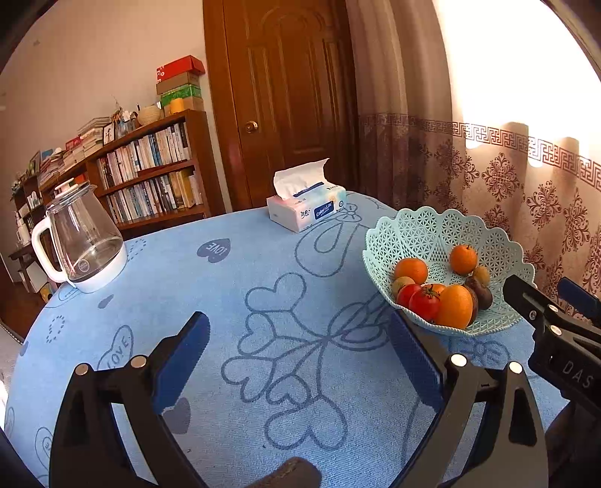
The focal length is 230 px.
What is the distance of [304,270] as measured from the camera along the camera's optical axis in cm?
30.4

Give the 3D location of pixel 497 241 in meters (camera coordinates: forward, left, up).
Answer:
(0.229, -0.273, 0.008)

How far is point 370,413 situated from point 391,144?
3.136ft

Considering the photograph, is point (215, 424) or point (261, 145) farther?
point (261, 145)

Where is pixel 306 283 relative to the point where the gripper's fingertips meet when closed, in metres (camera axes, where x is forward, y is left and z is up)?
(0.153, -0.010, -0.010)

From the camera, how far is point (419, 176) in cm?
86.0

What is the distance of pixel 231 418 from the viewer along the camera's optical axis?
0.479 ft

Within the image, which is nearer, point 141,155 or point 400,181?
point 400,181

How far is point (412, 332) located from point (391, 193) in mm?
968

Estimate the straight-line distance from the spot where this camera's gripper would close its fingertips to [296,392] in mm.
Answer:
93

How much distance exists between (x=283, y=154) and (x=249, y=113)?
31.6 centimetres

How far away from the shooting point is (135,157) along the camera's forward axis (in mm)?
1027

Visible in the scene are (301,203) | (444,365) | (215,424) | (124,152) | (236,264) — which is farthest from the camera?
(124,152)

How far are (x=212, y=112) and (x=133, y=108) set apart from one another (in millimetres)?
521

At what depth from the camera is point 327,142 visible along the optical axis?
4.022 ft

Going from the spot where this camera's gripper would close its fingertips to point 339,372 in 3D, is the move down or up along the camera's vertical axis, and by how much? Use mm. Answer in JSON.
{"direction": "down", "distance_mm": 74}

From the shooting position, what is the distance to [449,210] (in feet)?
0.933

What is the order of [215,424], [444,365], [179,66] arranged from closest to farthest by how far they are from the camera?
[444,365]
[215,424]
[179,66]

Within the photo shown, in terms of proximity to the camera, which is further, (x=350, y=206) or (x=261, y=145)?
(x=261, y=145)

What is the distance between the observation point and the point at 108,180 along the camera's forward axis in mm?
1067

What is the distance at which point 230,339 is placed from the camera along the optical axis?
22.0 cm

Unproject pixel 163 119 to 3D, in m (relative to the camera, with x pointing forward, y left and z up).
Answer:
(0.883, 0.675, 0.642)

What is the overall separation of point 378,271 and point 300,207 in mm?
185

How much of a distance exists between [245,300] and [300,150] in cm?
116.2

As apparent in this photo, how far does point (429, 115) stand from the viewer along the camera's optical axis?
686 millimetres

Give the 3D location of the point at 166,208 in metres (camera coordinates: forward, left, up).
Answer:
(1.201, 0.779, 0.229)

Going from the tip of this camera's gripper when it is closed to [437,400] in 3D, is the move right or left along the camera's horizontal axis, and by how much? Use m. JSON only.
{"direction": "right", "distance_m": 0.048}
